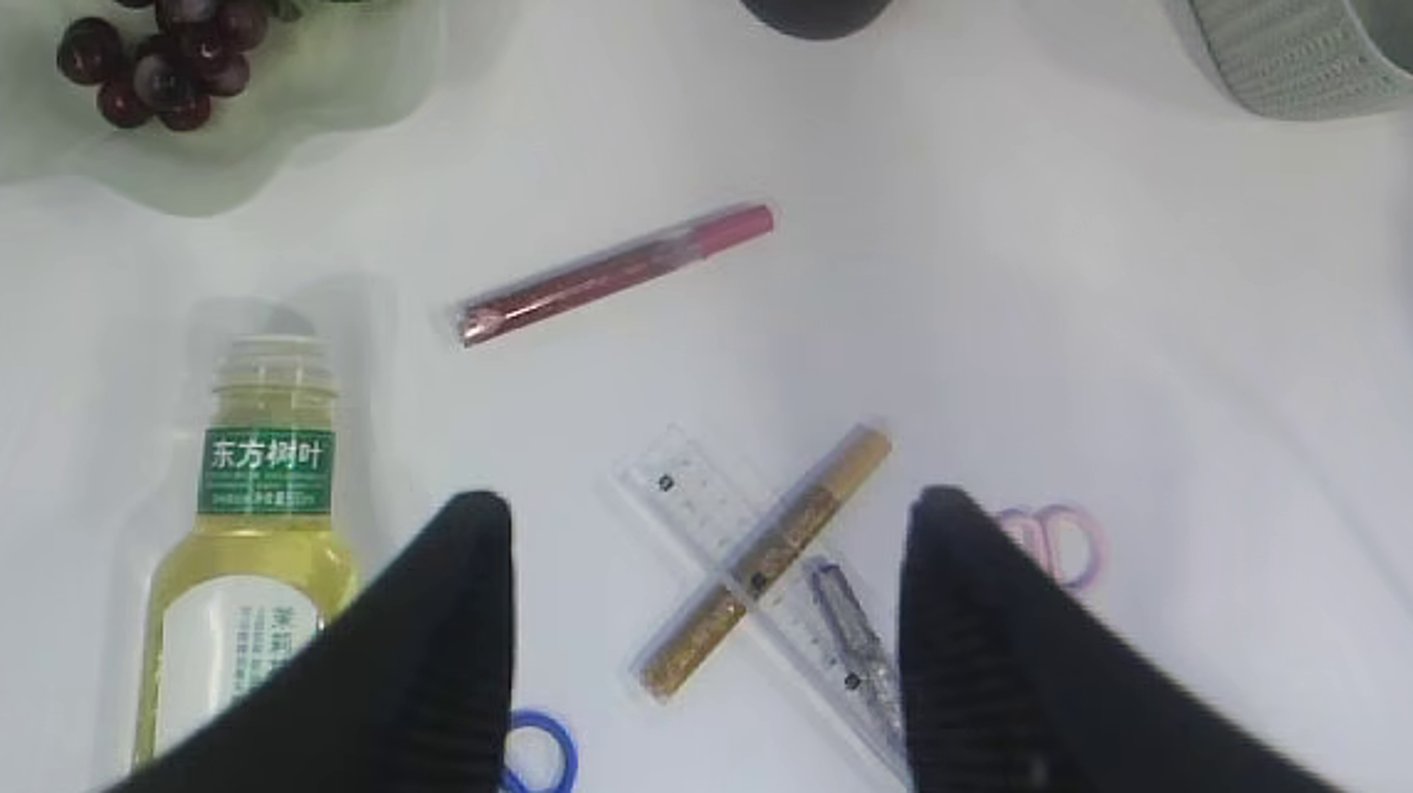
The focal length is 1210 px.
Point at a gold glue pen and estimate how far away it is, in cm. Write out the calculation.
Pixel: (799, 517)
Opposite edges: (648, 690), (876, 434)
Size in pixels = √((876 − 648)² + (690 − 434)²) = 343 px
Actual size ≈ 13.0 cm
Depth = focal length × actual size ÷ size in pixels = 1210 × 13.0 ÷ 343 = 45.9 cm
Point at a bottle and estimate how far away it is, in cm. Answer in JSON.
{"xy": [260, 571], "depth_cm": 36.9}
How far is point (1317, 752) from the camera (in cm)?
50.3
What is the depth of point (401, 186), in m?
0.465
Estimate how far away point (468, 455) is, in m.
0.449
